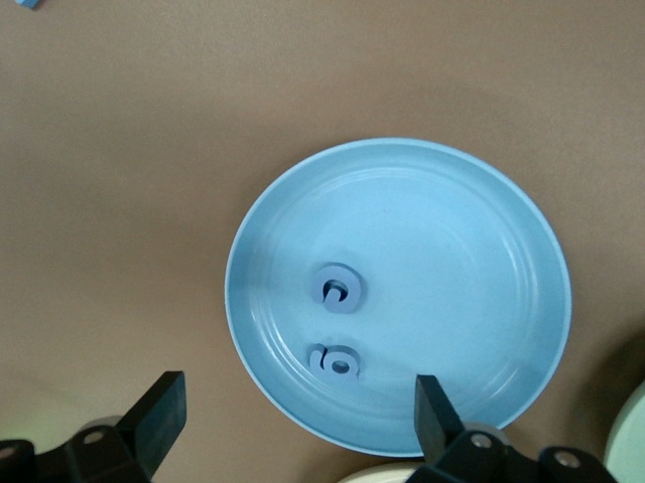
Prompt: Figure out the depth difference between pixel <39, 220> and the closer blue plate seen at <455, 253>
Answer in a sentence.
Response: It's 0.057 m farther away.

Prompt: Tell me how far it is between pixel <329, 356> and the blue plate seen at <455, 253>. Tell me briefly.
Response: 0.105 m or so.

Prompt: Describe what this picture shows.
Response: A light blue plate holding two small bluish-purple curled pieces sits on a tan surface, with black gripper fingers at the bottom and parts of other pale objects at the edges.

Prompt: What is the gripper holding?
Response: Nothing; its fingers are open.

Prompt: For pixel <329, 356> and pixel <490, 210>, whose distance to the camera is larger? Answer in a sentence.
Response: Pixel <329, 356> is the more distant one.

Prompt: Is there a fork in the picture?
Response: No, there is no fork in view.

